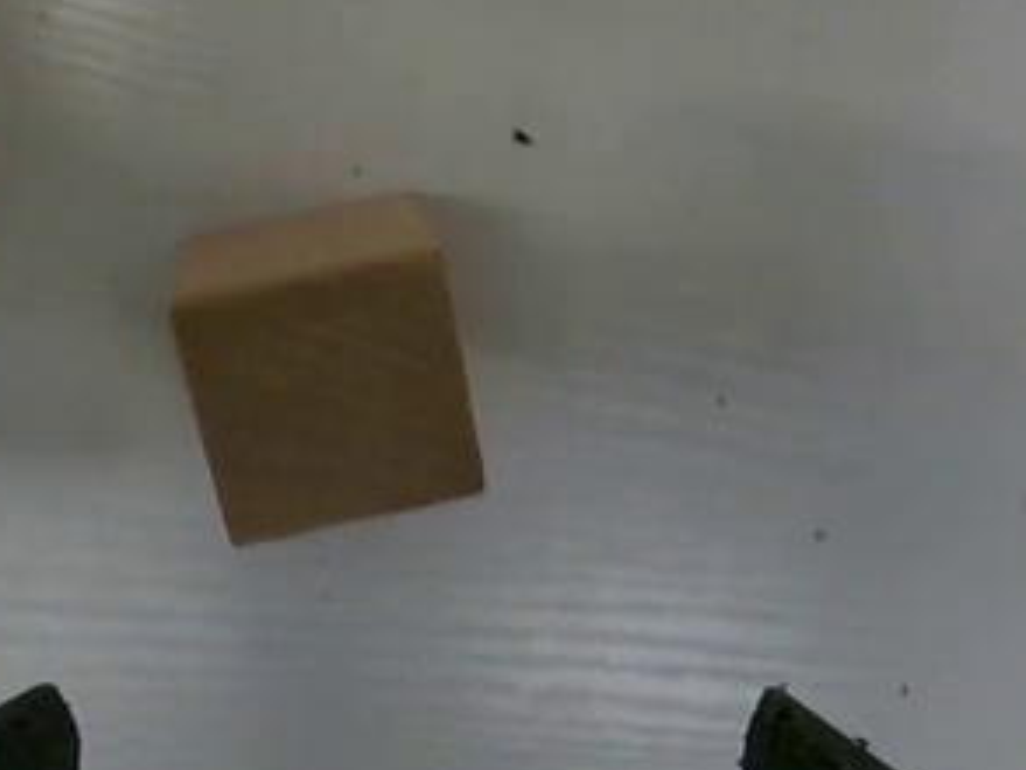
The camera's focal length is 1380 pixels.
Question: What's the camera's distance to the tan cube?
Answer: The tan cube sits about 149 millimetres away.

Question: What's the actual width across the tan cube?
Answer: Best guess: 29 millimetres.

